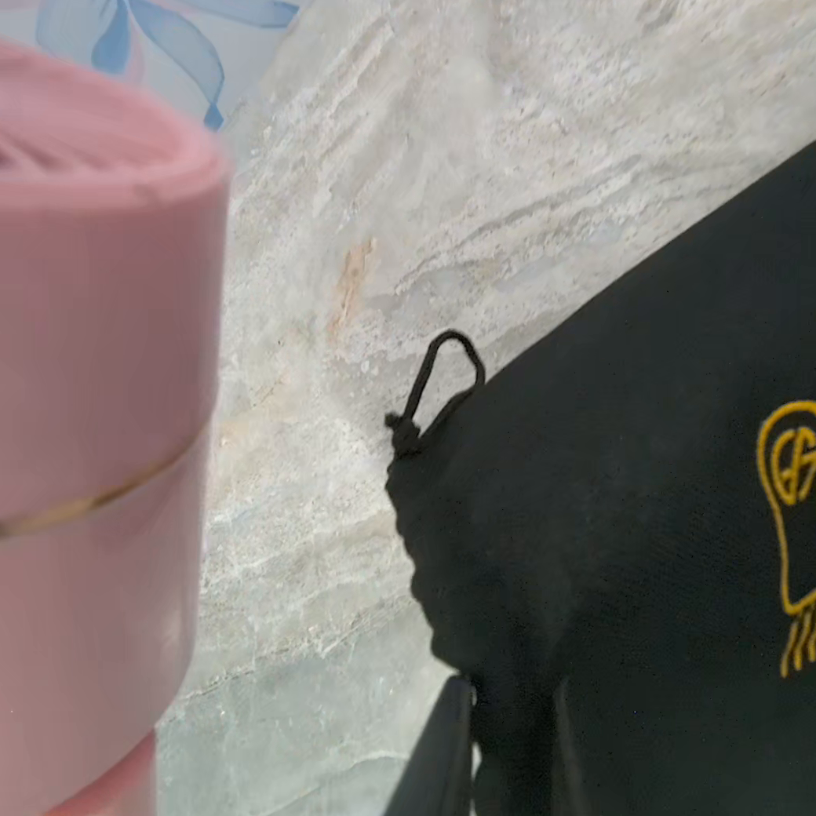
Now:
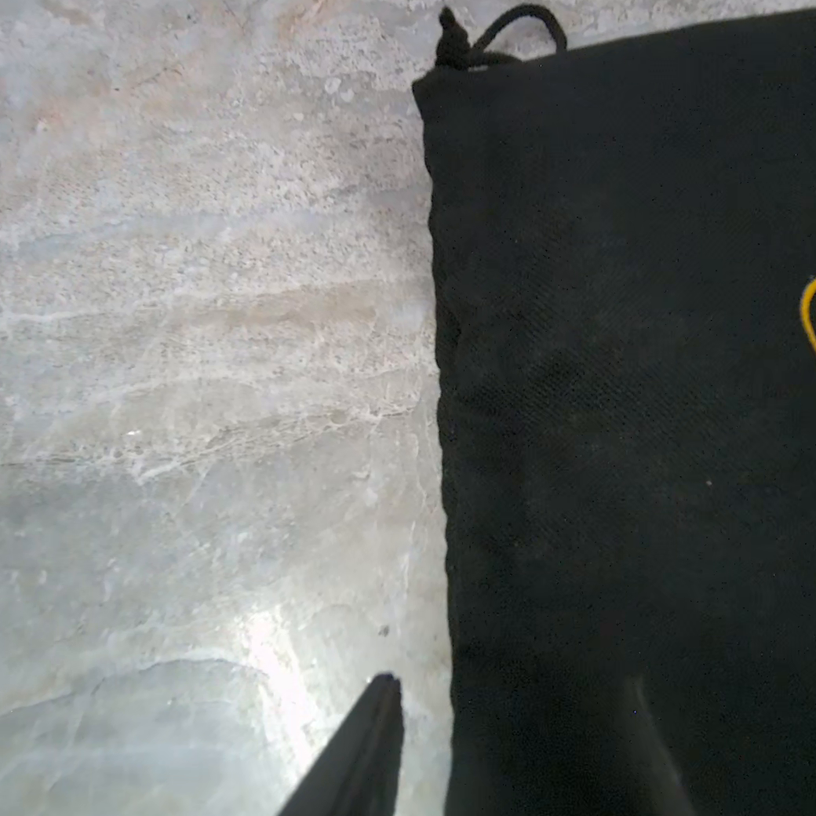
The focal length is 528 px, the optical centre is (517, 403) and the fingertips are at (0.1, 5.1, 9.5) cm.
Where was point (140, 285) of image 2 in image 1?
[295, 531]
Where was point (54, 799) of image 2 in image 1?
out of view
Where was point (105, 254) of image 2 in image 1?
[273, 516]
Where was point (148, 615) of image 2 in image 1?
[345, 736]
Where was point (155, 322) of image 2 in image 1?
[308, 554]
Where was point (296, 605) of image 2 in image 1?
[414, 716]
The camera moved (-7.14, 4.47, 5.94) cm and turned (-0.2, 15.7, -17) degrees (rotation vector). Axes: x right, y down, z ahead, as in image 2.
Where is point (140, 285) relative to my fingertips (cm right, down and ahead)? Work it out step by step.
Match in image 1: (295, 531)
Lens distortion: small, but non-square pixels can throw off triangulation
Estimated depth ≈ 15.3 cm
Right of the camera ≈ -10.9 cm
Down from the camera ≈ -3.2 cm
From the fingertips = (right, down, depth) − fingertips = (-10.9, -3.2, 15.3) − (0.1, 5.1, 9.5) = (-11.0, -8.3, 5.8) cm
If I closed now, would that point be between the fingertips? no
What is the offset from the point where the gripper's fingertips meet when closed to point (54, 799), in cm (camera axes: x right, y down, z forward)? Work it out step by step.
Match in image 1: out of view, so can't triangulate
Estimated depth ≈ 11.4 cm
Right of the camera ≈ -10.0 cm
Down from the camera ≈ 8.0 cm
From the fingertips = (right, down, depth) − fingertips = (-10.0, 8.0, 11.4) − (0.1, 5.1, 9.5) = (-10.1, 2.9, 1.9) cm
If I closed now, would that point be between the fingertips? no
